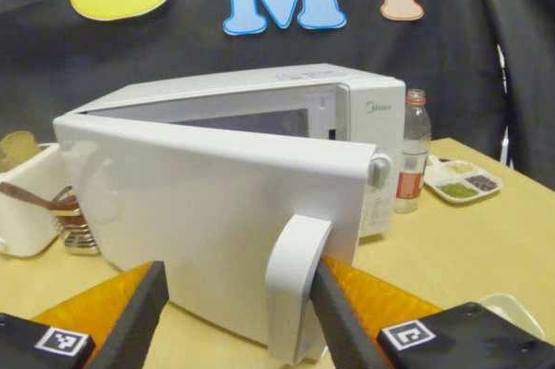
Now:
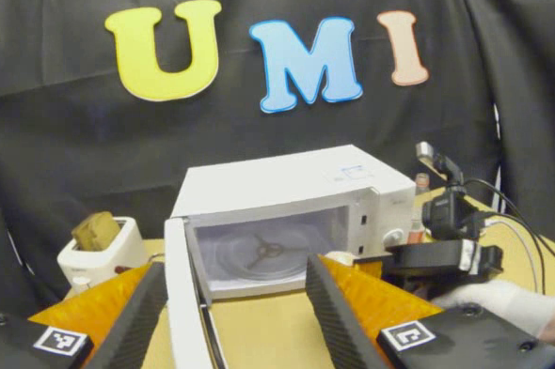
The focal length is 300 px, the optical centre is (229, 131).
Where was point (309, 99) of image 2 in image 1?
[282, 22]
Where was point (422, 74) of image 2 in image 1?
[416, 11]
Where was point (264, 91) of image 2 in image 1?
[229, 11]
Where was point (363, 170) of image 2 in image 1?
[333, 74]
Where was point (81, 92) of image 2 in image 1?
[31, 16]
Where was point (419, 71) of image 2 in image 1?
[412, 7]
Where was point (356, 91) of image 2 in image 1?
[339, 19]
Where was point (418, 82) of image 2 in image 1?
[411, 18]
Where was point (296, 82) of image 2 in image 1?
[266, 3]
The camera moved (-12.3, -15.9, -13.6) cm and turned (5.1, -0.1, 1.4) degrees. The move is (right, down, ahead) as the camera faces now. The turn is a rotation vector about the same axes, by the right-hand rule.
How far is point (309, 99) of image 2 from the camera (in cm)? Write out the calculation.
Same point in image 1: (282, 22)
Lens distortion: too large to triangulate
Depth by eye ≈ 97.0 cm
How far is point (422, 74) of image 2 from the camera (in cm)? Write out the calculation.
Same point in image 1: (416, 11)
Lens distortion: too large to triangulate
Depth by eye ≈ 100.3 cm
